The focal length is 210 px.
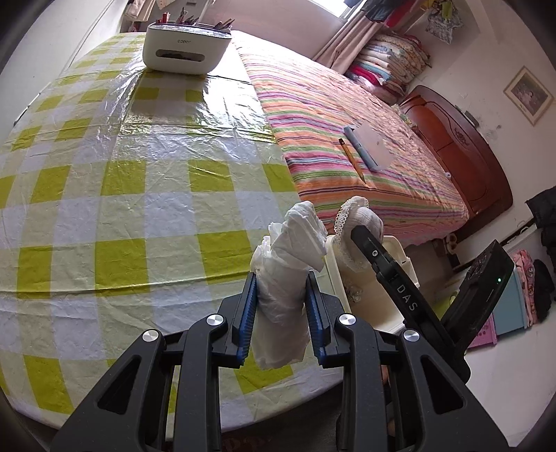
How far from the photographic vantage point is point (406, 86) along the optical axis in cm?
191.5

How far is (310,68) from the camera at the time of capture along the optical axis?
0.903 m

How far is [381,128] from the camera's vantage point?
0.863 meters

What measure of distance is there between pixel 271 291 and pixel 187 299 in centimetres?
11.2

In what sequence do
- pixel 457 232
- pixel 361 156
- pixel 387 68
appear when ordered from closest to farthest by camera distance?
pixel 361 156, pixel 457 232, pixel 387 68

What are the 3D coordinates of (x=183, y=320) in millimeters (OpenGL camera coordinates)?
(-85, -82, -165)

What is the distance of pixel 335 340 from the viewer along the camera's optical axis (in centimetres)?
7.1

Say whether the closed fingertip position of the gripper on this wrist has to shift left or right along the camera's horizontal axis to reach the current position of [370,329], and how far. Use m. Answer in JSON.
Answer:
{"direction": "right", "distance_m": 0.035}

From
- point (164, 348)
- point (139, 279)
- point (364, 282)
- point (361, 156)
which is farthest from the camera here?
point (361, 156)

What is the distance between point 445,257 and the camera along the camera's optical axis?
5.283ft

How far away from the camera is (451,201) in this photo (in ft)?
3.489

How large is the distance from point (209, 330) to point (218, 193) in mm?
205

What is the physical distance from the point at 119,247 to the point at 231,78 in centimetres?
50.5

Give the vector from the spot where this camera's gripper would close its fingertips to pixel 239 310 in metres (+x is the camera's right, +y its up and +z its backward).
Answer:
(-0.017, 0.000, 0.044)

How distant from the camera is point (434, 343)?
0.097m

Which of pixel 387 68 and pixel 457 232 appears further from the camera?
pixel 387 68

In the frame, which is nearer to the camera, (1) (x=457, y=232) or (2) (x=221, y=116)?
(2) (x=221, y=116)

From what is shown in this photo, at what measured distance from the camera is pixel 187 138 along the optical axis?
0.277 m

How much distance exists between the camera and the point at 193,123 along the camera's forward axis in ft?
0.978

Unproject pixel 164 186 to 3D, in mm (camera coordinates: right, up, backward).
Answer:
(-134, 50, -223)

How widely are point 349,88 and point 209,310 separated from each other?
1.429m

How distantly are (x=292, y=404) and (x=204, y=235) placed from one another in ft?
0.659

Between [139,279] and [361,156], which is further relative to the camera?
[361,156]

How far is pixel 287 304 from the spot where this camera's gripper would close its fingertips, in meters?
0.025

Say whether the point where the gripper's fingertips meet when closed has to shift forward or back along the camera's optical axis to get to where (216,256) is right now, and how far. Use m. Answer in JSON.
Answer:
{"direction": "forward", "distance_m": 0.082}

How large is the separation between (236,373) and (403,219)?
0.719m

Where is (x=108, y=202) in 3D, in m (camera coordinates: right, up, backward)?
(-0.186, 0.029, -0.177)
